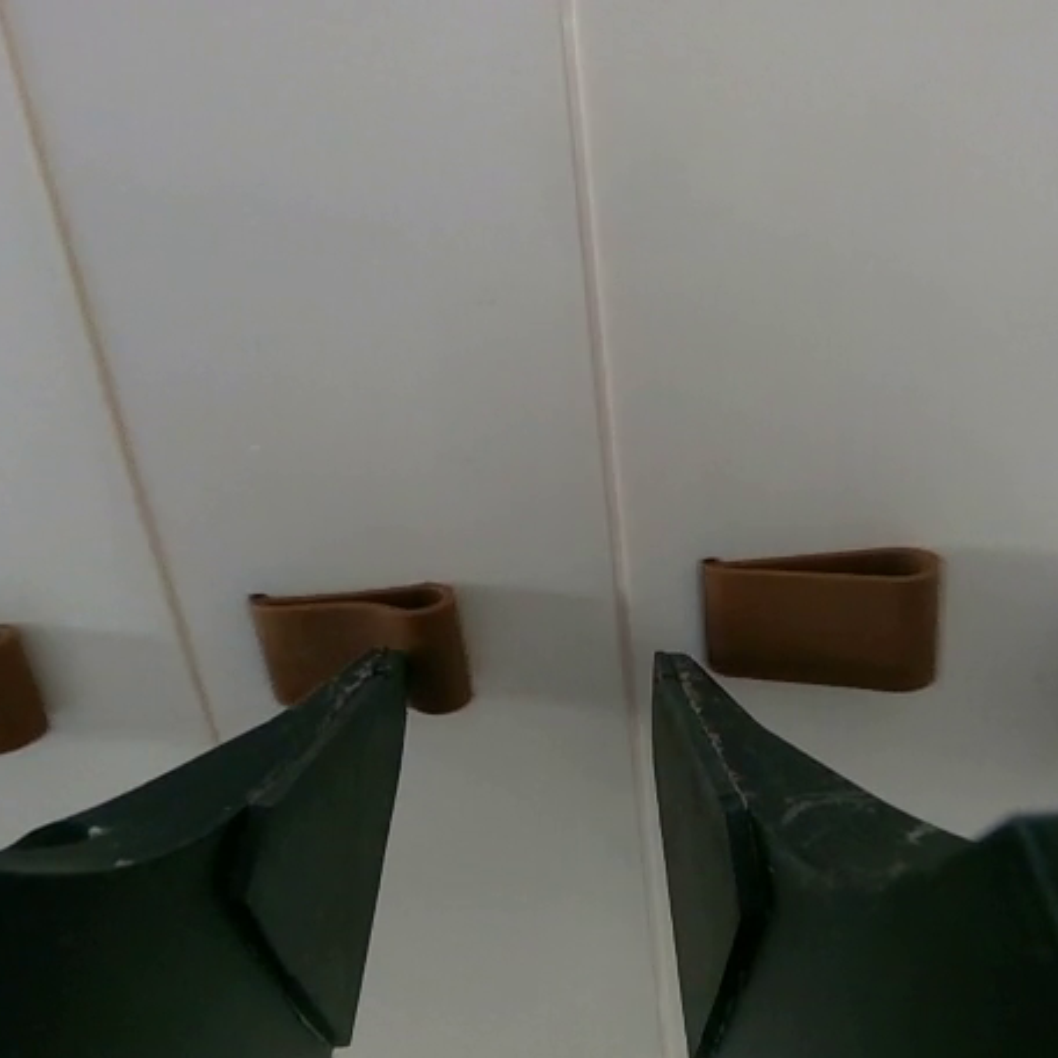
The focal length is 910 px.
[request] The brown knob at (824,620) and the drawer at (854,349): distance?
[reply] Around 41 mm.
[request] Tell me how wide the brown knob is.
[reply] Around 21 mm.
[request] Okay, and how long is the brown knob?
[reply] Around 35 mm.
